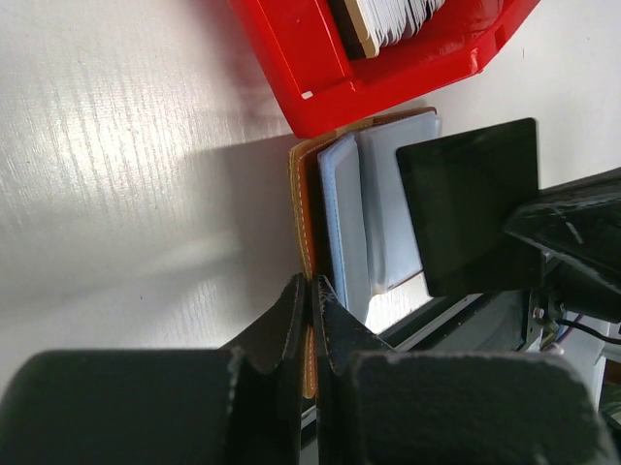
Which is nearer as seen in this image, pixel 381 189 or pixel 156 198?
pixel 156 198

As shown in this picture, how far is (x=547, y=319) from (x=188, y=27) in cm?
43.6

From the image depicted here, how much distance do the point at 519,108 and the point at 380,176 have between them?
8.02 inches

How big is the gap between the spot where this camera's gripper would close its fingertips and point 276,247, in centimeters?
3.7

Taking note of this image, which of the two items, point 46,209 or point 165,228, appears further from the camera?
point 165,228

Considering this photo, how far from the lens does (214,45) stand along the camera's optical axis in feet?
0.475

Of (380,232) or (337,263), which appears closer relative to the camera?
(337,263)

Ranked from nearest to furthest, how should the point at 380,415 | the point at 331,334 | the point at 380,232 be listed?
1. the point at 380,415
2. the point at 331,334
3. the point at 380,232

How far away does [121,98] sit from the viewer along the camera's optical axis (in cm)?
12.8

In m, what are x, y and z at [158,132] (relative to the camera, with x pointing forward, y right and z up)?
(0.137, -0.055, 0.036)

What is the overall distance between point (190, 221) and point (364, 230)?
0.083 m

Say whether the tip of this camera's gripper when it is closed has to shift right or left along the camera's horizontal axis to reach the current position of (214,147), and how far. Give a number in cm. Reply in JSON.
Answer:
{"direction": "left", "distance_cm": 3.7}

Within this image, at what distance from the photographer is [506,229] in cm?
16.9

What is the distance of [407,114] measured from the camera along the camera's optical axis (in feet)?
0.699

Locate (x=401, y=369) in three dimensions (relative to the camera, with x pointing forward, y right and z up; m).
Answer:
(0.033, 0.008, -0.012)

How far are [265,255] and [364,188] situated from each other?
0.189 feet

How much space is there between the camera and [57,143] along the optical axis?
118 millimetres

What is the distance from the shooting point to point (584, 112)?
420 mm

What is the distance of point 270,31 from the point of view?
0.413ft

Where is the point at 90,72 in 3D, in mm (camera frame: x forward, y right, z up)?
(121, -70, 51)

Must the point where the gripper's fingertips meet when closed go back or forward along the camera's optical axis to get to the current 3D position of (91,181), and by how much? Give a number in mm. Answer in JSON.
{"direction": "back", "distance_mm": 23}

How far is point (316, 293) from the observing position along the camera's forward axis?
0.395ft

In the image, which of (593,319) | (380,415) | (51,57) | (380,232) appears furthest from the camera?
(593,319)

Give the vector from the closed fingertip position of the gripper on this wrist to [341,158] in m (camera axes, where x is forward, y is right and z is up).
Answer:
(-0.002, 0.013, 0.046)

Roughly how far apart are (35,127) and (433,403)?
132 millimetres

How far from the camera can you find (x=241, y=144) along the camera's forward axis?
159mm

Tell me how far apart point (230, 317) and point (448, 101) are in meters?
0.191
